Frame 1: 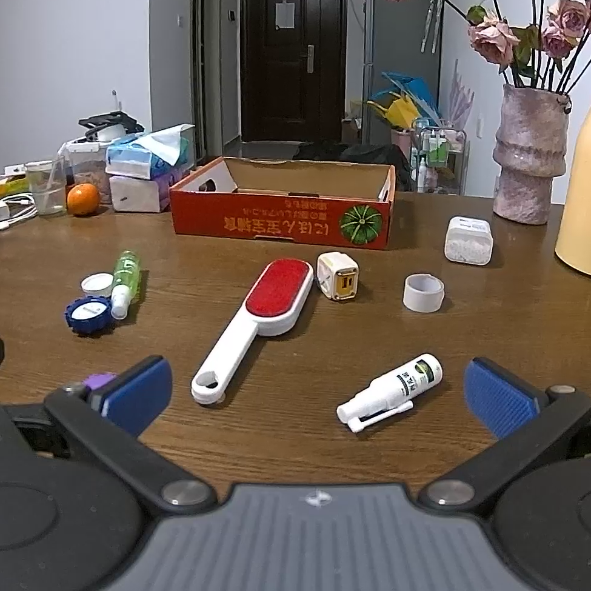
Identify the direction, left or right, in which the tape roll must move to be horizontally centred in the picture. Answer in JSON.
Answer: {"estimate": "left"}
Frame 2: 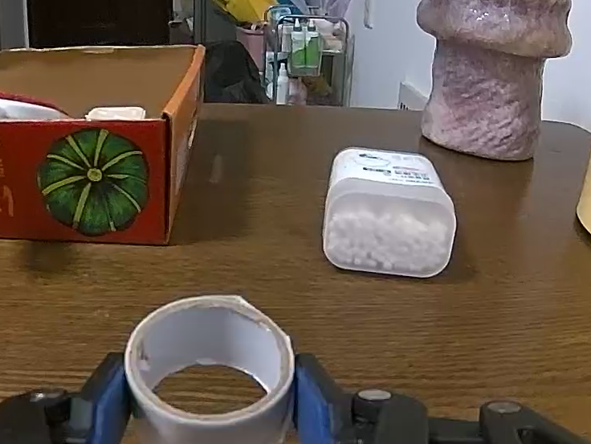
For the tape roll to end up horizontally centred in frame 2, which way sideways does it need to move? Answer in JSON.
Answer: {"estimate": "right"}
